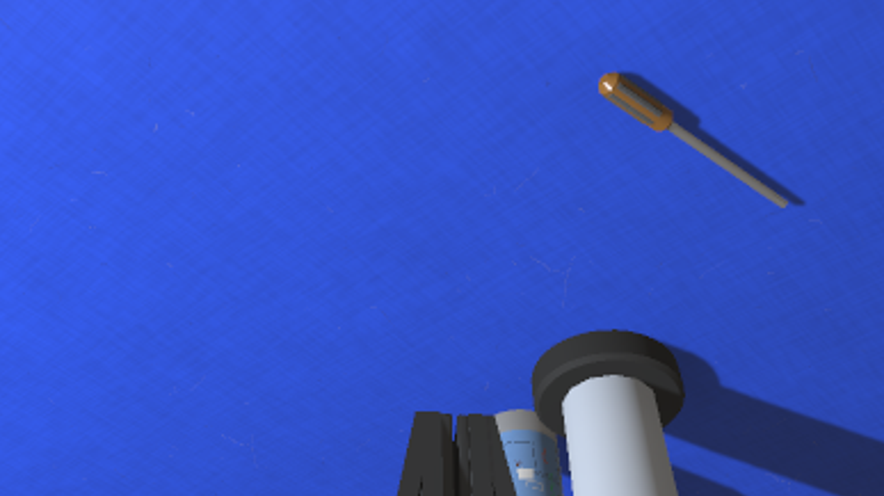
(1) How far do the arm's fingertips sit from the screwdriver? Reply in plain English.
Solution: 11.7 inches away.
(2) What distance along the pointing axis separates the jaws from point (636,394)? Reply in plain English.
Solution: 9.3 inches or so.
(3) how far is point (636,394) off the gripper centerline, left or right? Reply in plain English.
Solution: Something like 4.8 inches to the right.
